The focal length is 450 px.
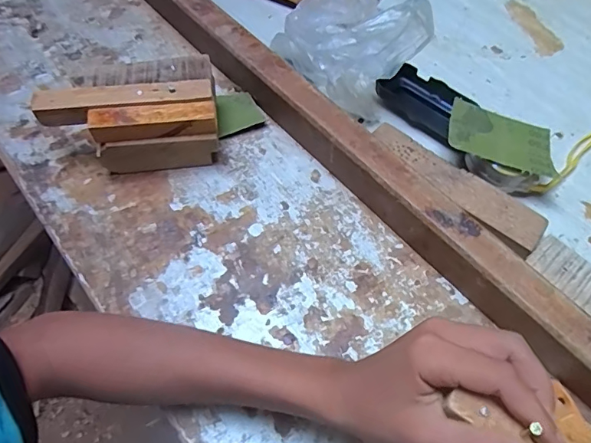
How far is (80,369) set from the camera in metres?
0.29

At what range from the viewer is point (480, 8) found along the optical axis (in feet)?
1.96

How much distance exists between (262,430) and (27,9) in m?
0.57

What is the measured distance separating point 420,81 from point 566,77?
0.634ft

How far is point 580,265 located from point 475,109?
174mm

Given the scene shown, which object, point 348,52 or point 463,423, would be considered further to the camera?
point 348,52

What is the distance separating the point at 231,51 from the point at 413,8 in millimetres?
185

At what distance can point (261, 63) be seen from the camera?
1.469ft

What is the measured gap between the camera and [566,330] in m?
0.30

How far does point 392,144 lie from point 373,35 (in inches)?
3.93

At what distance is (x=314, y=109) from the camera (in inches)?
16.37

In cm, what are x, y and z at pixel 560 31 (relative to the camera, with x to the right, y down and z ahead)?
(35.1, -25.1, 57.0)

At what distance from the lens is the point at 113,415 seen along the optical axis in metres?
1.05

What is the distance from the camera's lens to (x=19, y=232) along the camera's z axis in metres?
1.08

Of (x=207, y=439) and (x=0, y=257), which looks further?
(x=0, y=257)

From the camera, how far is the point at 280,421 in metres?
0.32

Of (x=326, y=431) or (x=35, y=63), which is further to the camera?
(x=35, y=63)

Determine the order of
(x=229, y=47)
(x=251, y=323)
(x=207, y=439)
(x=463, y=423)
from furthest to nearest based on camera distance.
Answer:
1. (x=229, y=47)
2. (x=251, y=323)
3. (x=207, y=439)
4. (x=463, y=423)

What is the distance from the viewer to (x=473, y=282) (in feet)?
1.12

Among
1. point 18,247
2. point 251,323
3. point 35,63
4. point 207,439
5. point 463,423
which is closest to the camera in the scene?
point 463,423

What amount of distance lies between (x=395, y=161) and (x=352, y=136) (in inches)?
1.76

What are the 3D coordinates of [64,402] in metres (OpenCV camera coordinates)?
(-0.520, 0.410, 1.060)

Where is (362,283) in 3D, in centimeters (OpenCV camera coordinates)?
(5.6, 5.2, 37.6)
